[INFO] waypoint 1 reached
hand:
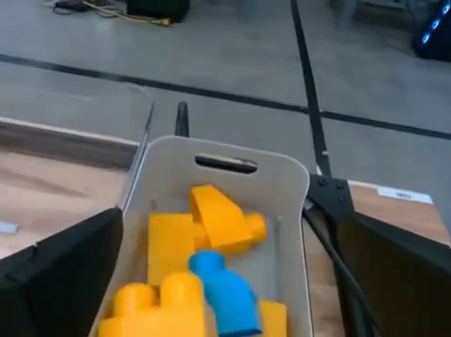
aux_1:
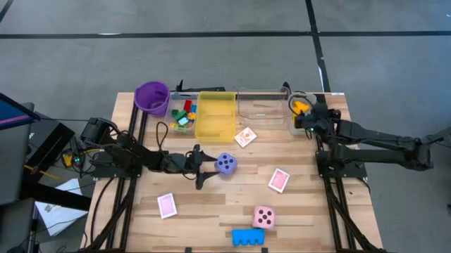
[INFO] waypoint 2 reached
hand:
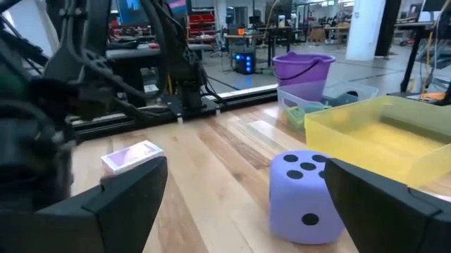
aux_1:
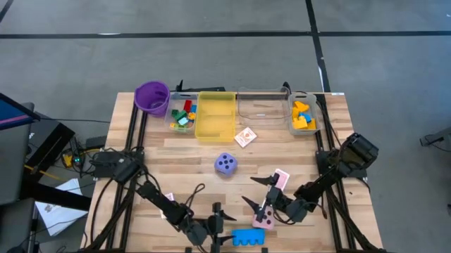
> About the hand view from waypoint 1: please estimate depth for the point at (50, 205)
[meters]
0.29
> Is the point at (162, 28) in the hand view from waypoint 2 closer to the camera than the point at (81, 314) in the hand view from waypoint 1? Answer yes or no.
No
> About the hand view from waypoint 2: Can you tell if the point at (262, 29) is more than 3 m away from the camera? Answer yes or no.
Yes
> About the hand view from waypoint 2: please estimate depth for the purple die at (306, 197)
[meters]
0.23
